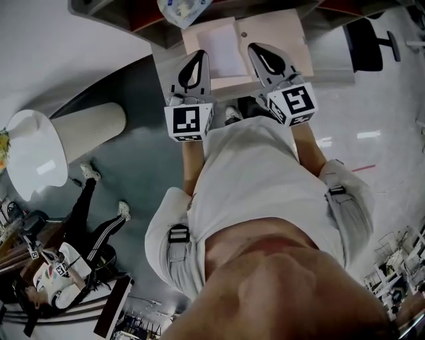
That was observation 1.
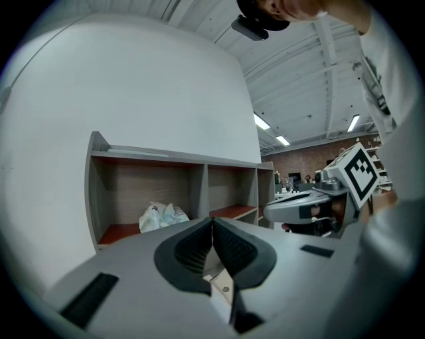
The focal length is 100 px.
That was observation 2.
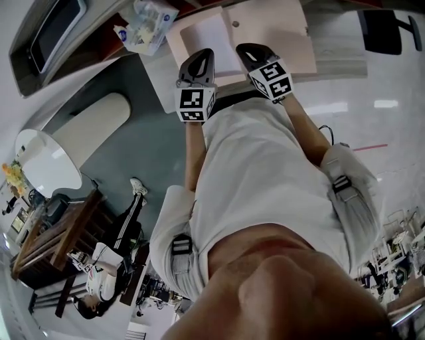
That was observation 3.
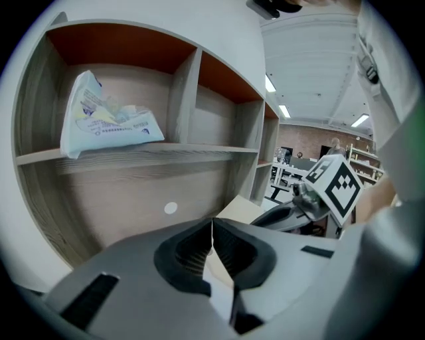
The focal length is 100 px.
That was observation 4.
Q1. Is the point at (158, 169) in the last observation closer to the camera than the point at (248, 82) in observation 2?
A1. Yes.

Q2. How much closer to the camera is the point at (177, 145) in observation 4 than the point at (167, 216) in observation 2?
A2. 9.3 cm.

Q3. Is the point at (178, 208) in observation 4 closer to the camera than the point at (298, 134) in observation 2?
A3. Yes.

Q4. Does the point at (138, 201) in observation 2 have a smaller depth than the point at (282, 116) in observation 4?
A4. Yes.

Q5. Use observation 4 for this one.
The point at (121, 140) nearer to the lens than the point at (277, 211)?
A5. Yes.

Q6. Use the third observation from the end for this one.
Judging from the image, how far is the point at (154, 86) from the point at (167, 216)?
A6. 55.6 cm.

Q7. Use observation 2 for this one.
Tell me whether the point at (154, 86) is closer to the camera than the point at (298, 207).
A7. No.

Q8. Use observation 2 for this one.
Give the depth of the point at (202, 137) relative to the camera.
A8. 48.6 cm.

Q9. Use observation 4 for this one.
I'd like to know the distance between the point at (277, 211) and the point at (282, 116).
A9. 514.1 cm.

